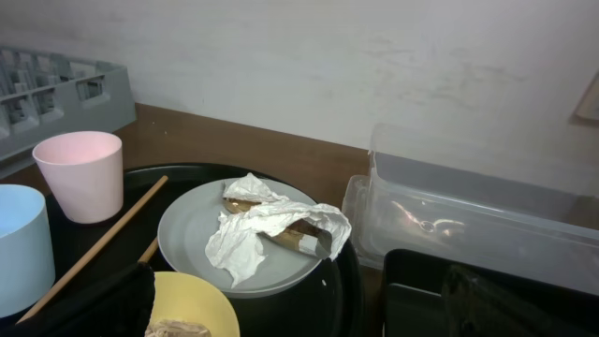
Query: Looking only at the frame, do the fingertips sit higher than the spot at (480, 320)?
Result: yes
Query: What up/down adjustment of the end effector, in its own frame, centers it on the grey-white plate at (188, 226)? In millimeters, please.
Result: down: 137
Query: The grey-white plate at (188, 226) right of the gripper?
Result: no
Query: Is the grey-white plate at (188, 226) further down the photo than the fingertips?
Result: no
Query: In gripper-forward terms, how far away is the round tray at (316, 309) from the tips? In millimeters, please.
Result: 128
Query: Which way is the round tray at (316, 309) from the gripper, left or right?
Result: right
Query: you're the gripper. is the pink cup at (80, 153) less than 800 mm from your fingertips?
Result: yes
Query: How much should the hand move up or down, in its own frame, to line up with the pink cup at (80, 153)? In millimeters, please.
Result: down: 54
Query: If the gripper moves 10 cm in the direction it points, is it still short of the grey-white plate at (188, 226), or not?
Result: yes
